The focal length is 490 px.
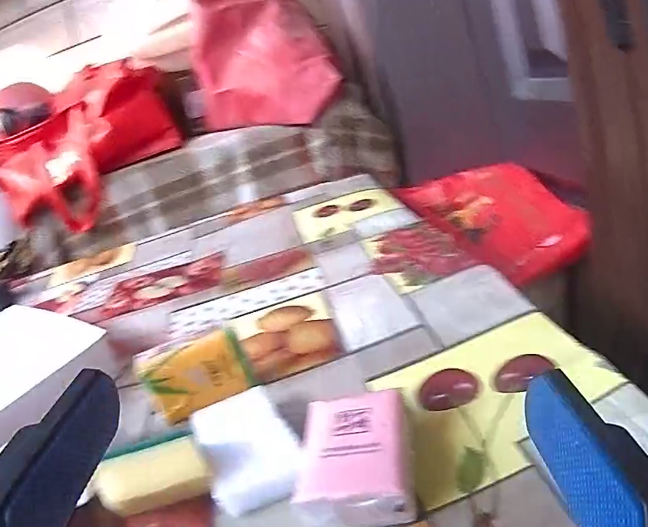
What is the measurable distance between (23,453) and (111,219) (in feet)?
2.96

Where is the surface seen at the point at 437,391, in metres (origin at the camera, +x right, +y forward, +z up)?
(0.068, 0.281, -0.077)

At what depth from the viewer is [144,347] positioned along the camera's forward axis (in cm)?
44.1

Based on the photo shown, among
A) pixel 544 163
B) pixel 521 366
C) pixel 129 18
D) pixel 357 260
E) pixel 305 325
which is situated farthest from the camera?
pixel 129 18

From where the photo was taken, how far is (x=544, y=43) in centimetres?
59.9

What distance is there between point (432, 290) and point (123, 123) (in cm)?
70.3

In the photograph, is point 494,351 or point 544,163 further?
point 544,163

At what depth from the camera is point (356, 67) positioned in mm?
944

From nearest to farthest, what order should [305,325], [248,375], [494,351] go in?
[494,351], [248,375], [305,325]

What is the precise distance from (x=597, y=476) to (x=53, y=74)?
1.27m

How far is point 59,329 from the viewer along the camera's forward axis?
17.77 inches

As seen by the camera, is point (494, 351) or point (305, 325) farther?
point (305, 325)

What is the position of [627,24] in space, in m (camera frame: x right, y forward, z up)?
(0.221, 0.271, 0.168)

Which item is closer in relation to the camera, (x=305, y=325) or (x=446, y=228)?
(x=305, y=325)

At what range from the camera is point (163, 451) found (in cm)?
22.9

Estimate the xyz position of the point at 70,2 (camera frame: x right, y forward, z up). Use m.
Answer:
(-0.670, 1.021, 0.675)

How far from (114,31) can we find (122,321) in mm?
687

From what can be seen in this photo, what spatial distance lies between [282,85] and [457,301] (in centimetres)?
57.6

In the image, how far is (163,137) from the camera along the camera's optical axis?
89.0 centimetres

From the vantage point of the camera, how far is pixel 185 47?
895mm

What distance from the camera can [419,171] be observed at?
0.89 metres

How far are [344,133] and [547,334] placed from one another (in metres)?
0.62

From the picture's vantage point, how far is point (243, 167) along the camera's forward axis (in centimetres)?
86.5
